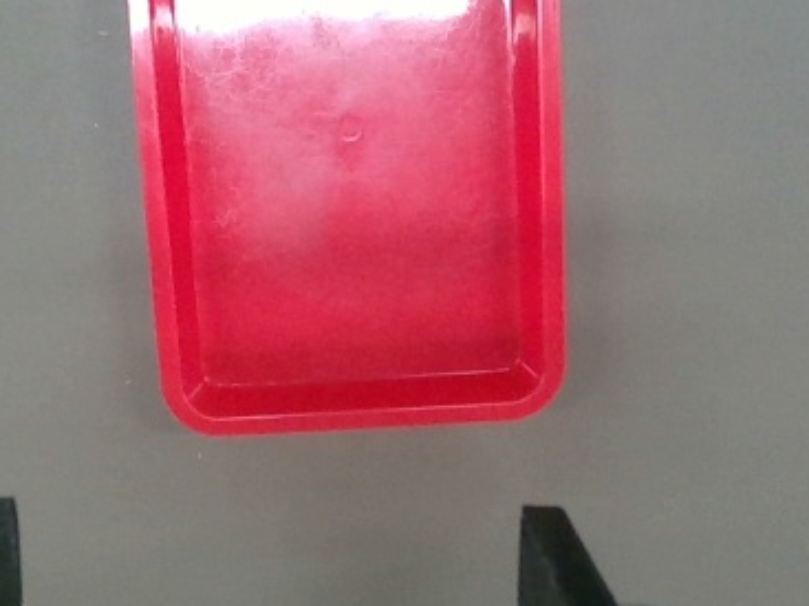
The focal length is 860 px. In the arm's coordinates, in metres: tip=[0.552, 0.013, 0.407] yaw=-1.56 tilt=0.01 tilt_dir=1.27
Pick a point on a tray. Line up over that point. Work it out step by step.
Tray: at (344, 65)
Where the gripper would land: (320, 233)
Error right in the picture ≈ 0.017 m
Error up in the picture ≈ 0.111 m
Picture right, in the arm's axes = (cos(yaw), sin(yaw)) = (cos(-1.56), sin(-1.56)) = (0.011, -1.000)
Picture up, in the arm's axes = (-sin(yaw), cos(yaw)) = (1.000, 0.011)
Move = error right × picture right + error up × picture up = 0.017 × (0.011, -1.000) + 0.111 × (1.000, 0.011) = (0.111, -0.016) m
Target = tip + move = (0.552, 0.013) + (0.111, -0.016) = (0.663, -0.003) m
Distance to move = √(0.111² + (-0.016)²) = 0.112 m
Already lined up (within 0.02 m)? 0.112 ≥ 0.02, so no
